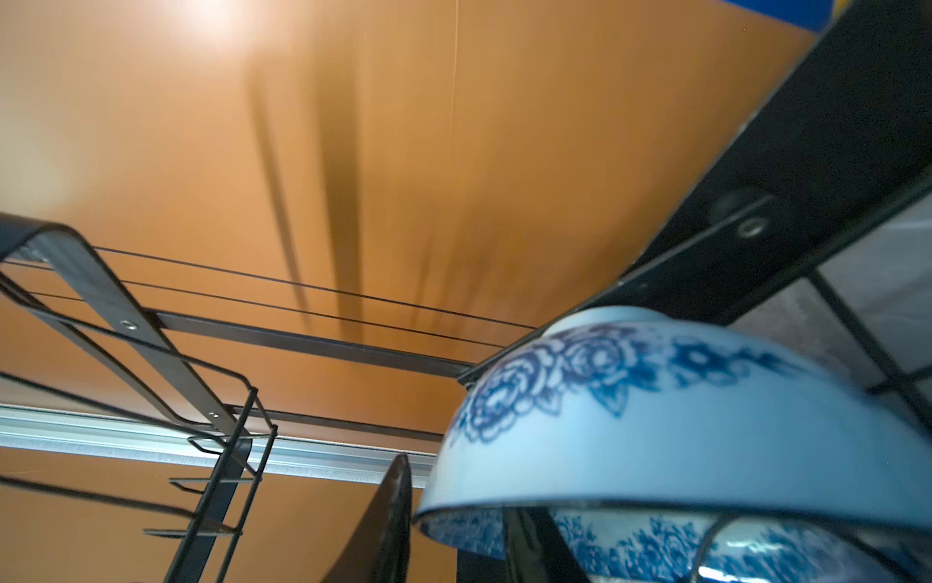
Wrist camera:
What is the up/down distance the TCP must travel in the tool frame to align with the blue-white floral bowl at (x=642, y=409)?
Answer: up: 4.7cm
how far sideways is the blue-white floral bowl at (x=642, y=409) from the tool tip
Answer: right: 3.1cm
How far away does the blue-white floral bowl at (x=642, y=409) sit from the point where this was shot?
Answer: roughly 5.2cm
